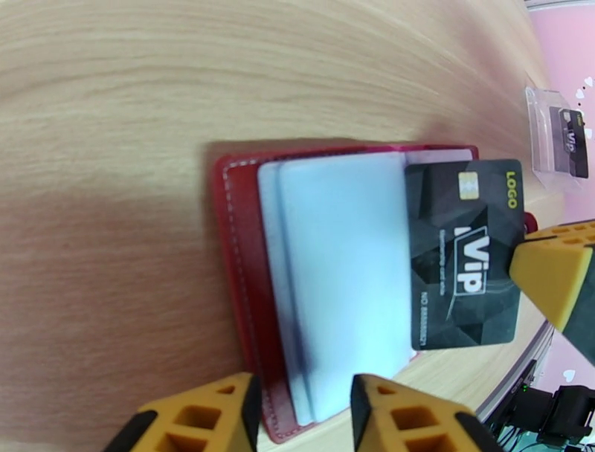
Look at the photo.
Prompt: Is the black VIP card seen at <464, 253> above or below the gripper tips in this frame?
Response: above

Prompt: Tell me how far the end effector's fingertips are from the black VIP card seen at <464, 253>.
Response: ~3.3 in

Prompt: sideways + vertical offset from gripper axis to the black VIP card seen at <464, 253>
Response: right: 2.7 in / up: 0.9 in

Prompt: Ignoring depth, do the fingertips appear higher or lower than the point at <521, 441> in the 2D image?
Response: higher

